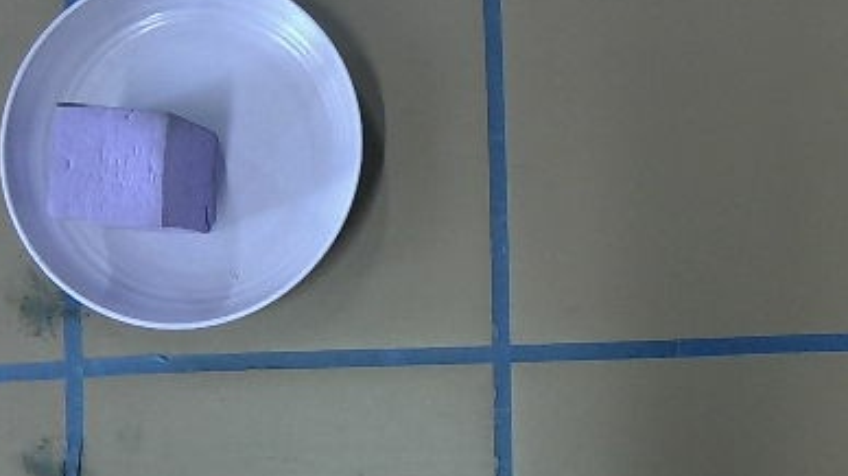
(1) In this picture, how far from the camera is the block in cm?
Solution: About 50.5 cm.
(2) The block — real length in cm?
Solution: About 8.4 cm.
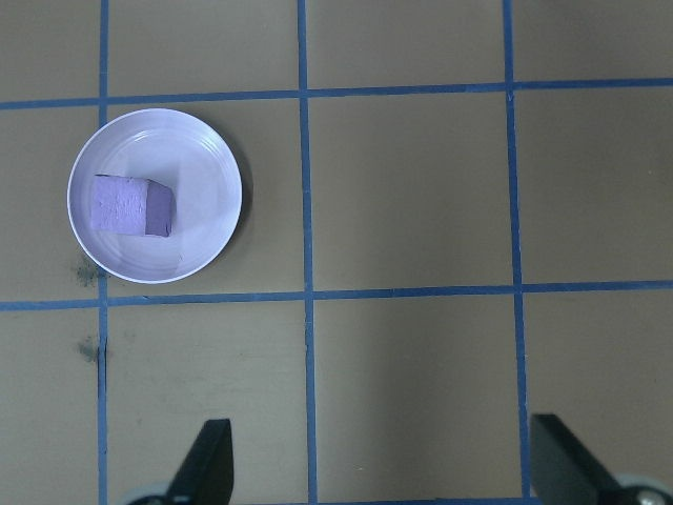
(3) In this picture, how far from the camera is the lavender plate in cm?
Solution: About 57.0 cm.
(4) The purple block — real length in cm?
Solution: About 8.3 cm.
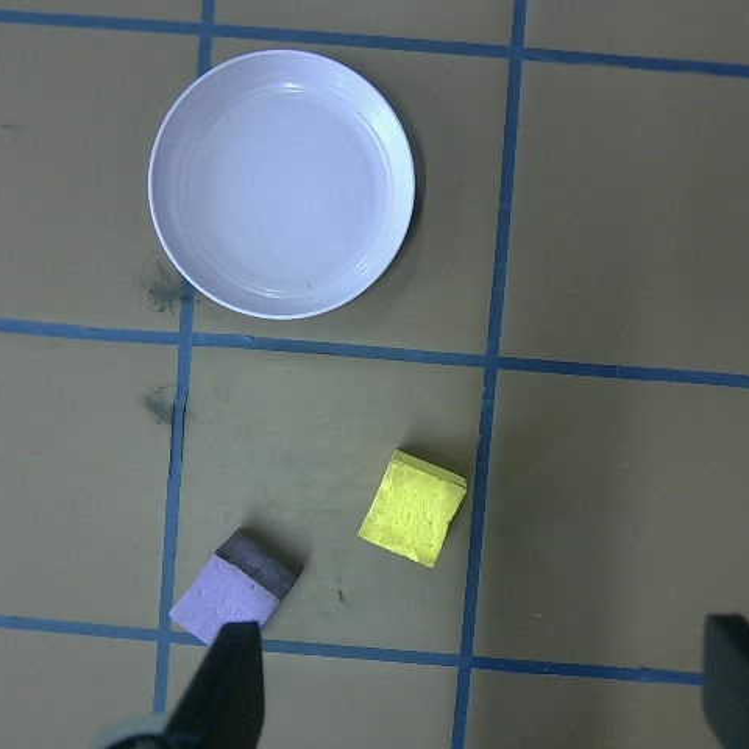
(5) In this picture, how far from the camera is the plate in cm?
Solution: About 55.9 cm.
